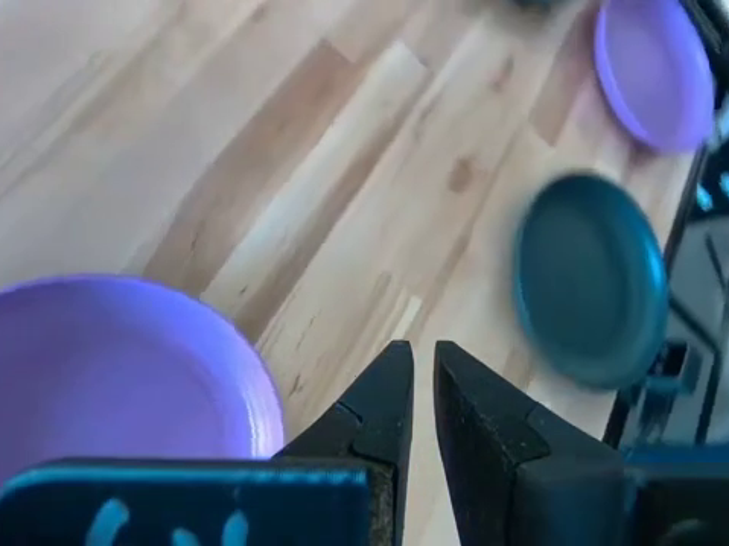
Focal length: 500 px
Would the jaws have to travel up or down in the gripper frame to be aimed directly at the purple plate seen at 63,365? down
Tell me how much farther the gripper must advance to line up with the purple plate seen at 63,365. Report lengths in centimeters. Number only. 12.8
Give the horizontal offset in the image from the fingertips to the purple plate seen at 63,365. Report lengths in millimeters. left by 179
